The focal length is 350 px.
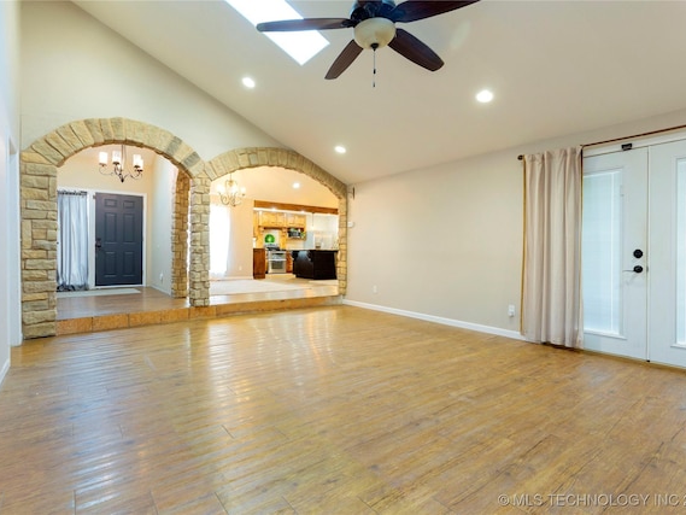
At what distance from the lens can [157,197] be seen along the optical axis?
8.08 metres

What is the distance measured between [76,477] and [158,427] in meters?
0.51

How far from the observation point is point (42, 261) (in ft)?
13.7

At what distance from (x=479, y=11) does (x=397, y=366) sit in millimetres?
3246

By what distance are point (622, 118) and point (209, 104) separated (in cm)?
558

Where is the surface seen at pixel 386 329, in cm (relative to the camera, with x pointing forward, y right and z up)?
(497, 61, -103)

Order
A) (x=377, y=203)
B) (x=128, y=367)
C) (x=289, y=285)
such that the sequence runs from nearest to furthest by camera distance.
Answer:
(x=128, y=367), (x=377, y=203), (x=289, y=285)

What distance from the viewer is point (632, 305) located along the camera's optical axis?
3.78 meters

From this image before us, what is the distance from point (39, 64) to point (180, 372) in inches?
173

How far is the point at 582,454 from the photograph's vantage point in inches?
77.6

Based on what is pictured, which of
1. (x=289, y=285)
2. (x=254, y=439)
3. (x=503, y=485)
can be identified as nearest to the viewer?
(x=503, y=485)

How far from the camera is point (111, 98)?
4.76 meters

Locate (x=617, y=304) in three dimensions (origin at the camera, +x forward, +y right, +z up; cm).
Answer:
(389, 300, -52)

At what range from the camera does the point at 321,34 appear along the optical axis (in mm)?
3848

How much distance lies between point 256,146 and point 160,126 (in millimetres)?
1528

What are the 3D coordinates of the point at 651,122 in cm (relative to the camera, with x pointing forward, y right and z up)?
(363, 313, 137)

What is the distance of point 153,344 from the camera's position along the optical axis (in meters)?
3.97

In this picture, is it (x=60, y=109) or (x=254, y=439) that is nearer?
(x=254, y=439)

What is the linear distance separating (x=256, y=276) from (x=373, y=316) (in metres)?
6.22

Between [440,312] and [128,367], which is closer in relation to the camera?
[128,367]

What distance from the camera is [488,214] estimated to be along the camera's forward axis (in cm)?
491

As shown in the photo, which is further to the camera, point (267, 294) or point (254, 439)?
point (267, 294)

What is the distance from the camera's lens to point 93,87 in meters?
4.62
